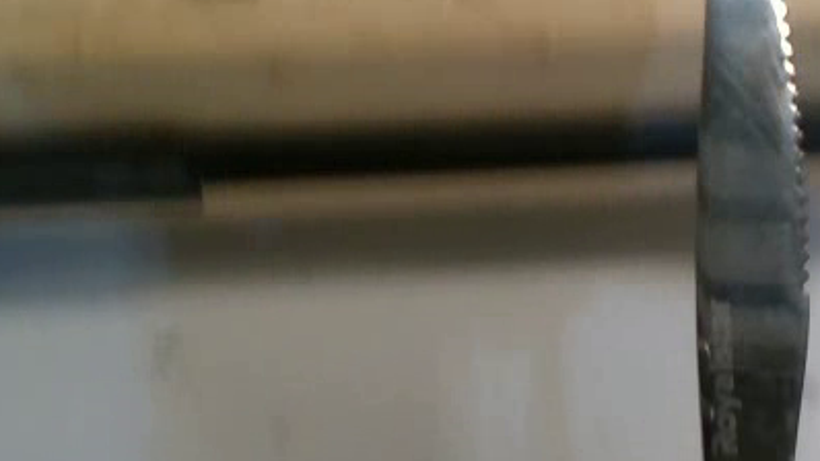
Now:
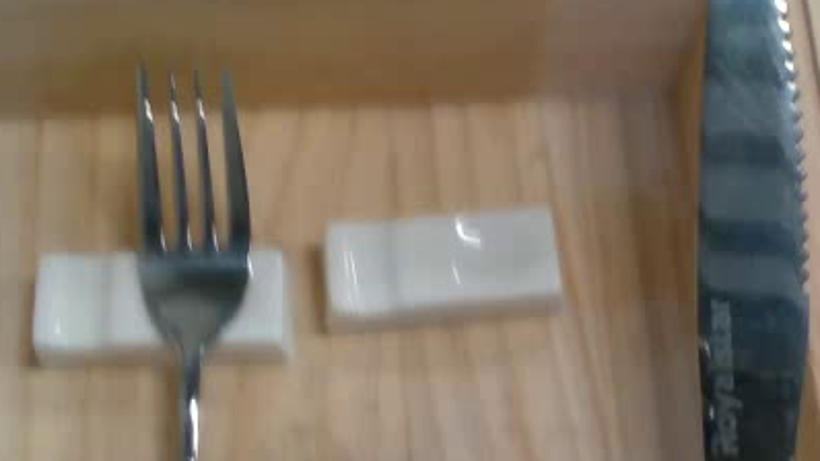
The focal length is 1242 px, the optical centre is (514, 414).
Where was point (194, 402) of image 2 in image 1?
out of view
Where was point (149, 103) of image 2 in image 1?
out of view
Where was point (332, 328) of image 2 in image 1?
out of view
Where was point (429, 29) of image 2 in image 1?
out of view
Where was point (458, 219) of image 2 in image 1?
out of view
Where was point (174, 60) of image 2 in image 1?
out of view
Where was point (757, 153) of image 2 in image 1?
moved
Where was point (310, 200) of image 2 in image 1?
out of view
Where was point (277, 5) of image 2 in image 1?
out of view
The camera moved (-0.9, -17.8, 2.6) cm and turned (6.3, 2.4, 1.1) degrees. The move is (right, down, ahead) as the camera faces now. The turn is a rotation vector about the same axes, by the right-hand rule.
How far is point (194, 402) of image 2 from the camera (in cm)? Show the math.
Same point in image 1: out of view, so can't triangulate
Depth by eye ~ 38.5 cm
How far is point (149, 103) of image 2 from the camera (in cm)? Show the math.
Same point in image 1: out of view, so can't triangulate
Depth by eye ~ 40.3 cm
